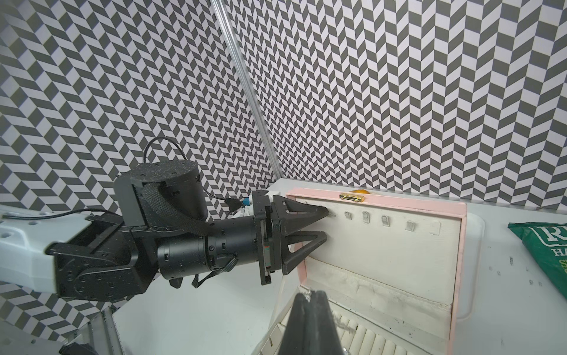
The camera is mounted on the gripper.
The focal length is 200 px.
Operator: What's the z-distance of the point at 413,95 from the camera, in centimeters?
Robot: 47.7 centimeters
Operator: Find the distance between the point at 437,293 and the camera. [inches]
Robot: 9.0 inches
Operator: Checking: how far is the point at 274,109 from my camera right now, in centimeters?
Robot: 78.3 centimeters
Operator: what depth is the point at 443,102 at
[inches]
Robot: 17.7 inches
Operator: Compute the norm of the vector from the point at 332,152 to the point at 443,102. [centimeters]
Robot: 33.6 centimeters
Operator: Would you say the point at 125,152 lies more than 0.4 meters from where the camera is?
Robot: yep
